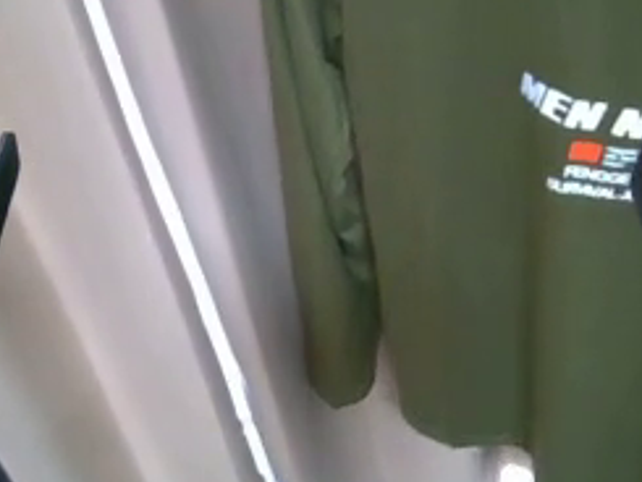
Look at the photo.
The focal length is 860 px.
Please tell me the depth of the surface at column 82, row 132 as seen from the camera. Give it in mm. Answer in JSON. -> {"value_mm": 582}
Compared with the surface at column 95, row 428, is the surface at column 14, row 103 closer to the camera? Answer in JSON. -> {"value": true}
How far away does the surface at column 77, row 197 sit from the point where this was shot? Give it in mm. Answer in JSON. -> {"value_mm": 644}
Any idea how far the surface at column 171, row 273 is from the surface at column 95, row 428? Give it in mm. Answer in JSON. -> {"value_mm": 268}
